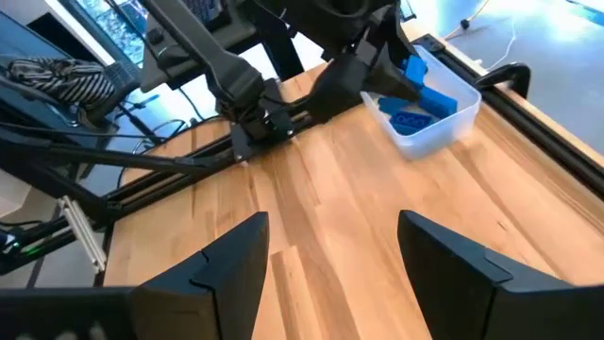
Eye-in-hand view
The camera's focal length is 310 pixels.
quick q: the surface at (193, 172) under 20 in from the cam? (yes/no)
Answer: No.
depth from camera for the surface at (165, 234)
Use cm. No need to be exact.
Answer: 57 cm, roughly.
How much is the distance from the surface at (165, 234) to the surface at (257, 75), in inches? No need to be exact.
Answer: It's about 13 in.
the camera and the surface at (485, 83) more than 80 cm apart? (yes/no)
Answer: No.
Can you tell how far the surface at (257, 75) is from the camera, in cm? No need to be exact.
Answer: It's 50 cm away.
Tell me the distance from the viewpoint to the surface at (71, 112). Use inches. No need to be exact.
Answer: About 61 in from the camera.
